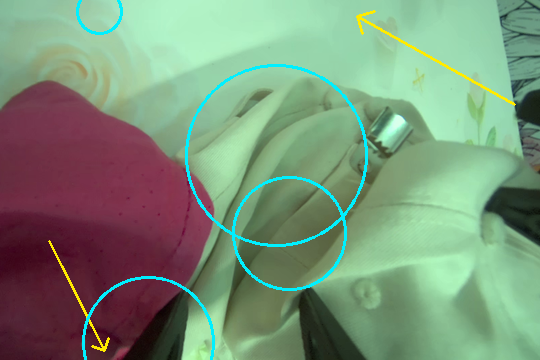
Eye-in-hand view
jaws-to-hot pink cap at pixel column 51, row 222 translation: 5.8cm to the left / 4.5cm up / 0.8cm back
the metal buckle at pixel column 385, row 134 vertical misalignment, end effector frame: 5.2cm up
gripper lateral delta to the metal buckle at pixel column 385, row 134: 7.1cm to the right
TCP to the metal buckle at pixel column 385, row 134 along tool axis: 5.0cm
